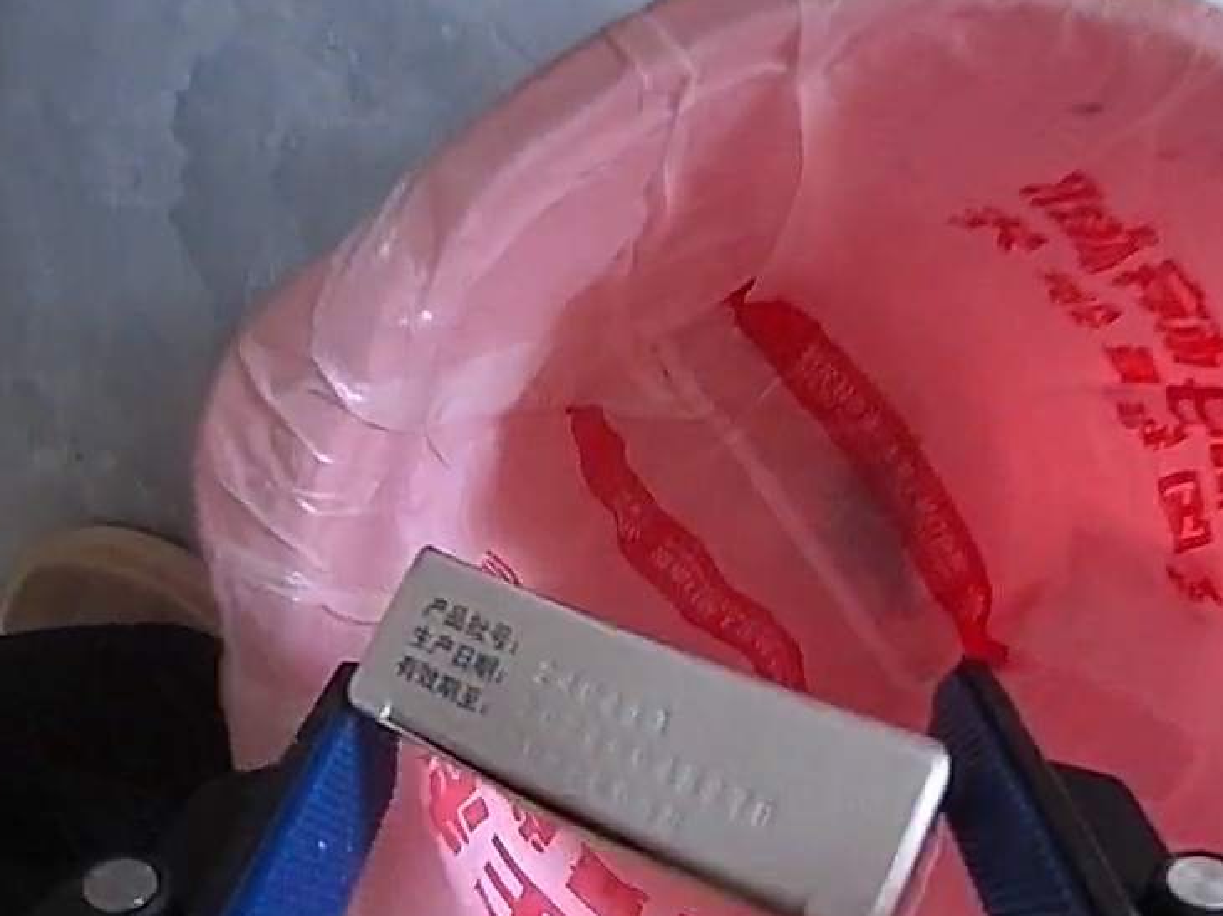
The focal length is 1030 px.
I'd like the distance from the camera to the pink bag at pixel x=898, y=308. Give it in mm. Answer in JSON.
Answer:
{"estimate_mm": 355}
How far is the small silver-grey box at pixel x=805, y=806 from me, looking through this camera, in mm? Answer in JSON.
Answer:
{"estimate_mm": 87}
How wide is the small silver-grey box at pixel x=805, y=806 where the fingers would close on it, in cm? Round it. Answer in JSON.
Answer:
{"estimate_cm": 2}
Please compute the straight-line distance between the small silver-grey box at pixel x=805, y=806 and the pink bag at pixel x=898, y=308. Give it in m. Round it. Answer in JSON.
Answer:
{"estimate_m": 0.29}
